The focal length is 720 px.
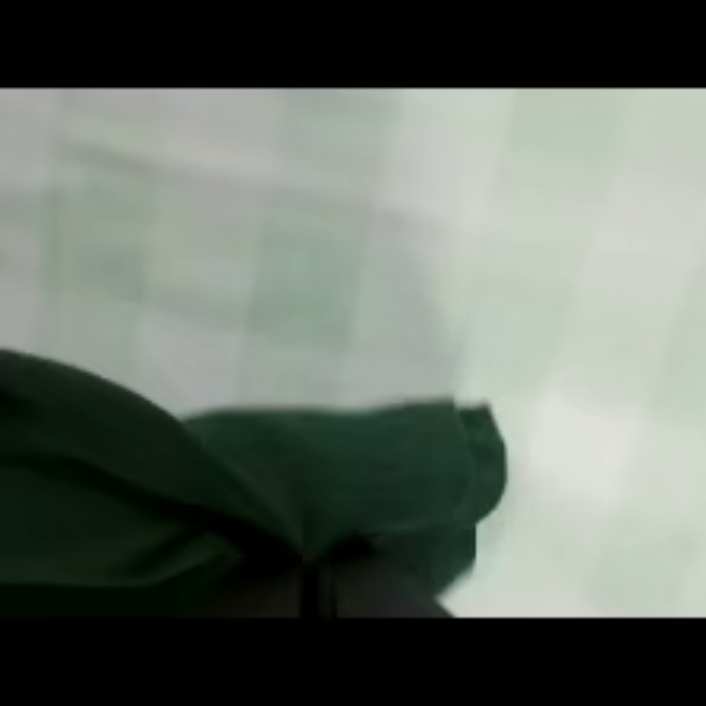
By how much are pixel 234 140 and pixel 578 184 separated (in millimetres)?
128

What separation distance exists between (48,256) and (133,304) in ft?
0.119

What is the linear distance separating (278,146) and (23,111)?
0.093 metres

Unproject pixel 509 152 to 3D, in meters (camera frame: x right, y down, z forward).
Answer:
(0.074, -0.088, 0.265)

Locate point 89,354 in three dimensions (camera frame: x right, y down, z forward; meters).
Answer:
(-0.087, -0.015, 0.289)

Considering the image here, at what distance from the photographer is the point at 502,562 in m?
0.315

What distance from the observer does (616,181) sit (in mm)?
268

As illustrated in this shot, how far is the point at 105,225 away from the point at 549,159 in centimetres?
16.7

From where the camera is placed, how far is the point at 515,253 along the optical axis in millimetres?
278

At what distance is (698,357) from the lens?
0.289 metres

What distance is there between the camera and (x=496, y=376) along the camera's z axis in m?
0.291

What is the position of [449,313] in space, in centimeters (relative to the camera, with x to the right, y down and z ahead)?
(5.6, -3.1, 28.4)

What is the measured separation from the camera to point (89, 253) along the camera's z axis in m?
0.277

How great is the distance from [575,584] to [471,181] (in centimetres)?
18.0

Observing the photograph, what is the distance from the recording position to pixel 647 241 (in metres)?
0.275

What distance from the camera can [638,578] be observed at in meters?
0.318

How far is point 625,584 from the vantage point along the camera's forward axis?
0.319 m

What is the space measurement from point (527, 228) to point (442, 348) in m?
0.055
